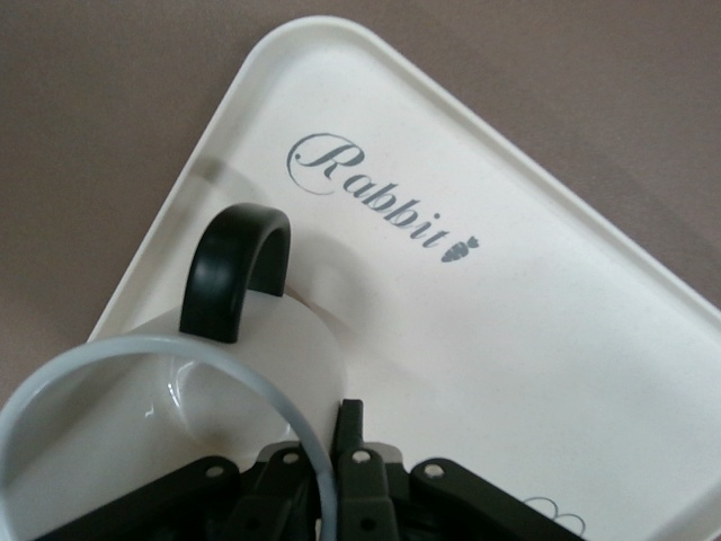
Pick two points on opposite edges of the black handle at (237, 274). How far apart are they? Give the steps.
Physical span: about 3.8 cm
Edge pixels: (221, 340), (255, 205)
Span in the image = sqrt((255 - 221)^2 + (340 - 205)^2) = 139 px
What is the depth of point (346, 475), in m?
0.109
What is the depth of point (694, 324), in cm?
19.2
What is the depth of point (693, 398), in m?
0.204
